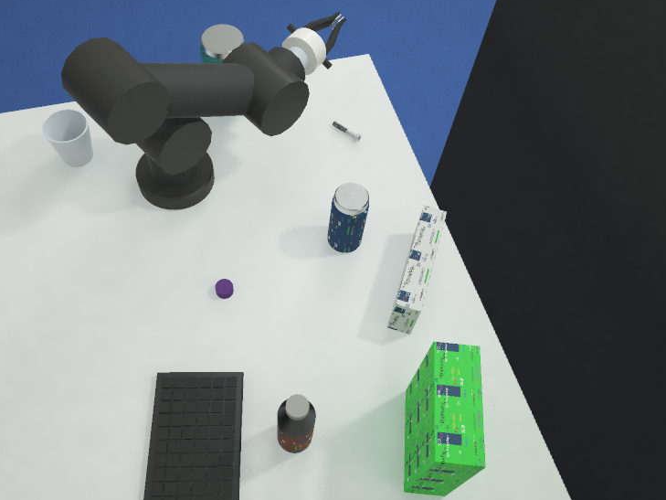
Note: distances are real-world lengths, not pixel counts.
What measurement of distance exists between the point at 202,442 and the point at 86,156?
0.566 metres

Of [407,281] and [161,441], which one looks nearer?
[161,441]

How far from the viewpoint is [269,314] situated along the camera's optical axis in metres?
1.017

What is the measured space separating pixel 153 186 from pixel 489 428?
682 mm

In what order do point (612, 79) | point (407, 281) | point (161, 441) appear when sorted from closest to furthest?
point (161, 441) → point (407, 281) → point (612, 79)

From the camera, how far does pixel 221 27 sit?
1.143 metres

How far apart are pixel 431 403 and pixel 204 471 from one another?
341 millimetres

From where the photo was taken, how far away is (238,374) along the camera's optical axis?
94.8 cm

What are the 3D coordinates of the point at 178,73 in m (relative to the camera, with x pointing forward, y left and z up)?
(0.899, 0.223, 0.255)

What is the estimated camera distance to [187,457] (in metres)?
0.878

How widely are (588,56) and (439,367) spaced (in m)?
0.652

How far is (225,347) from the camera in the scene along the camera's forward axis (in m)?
0.982

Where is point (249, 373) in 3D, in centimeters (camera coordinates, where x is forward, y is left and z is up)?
(96.4, 12.9, -19.1)

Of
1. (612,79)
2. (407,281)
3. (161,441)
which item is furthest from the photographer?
(612,79)

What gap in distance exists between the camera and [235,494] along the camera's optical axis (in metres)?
0.861

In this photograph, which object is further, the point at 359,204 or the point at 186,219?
the point at 186,219

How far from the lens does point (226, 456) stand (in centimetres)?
88.3

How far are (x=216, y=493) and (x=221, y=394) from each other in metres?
0.139

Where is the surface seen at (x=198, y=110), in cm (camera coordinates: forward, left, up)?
(93.3, 20.1, 20.9)

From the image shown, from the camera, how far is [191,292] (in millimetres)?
1026

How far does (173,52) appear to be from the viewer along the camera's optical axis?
96.92 inches

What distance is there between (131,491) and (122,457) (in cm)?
4.9

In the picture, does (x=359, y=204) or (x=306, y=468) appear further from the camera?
(x=359, y=204)
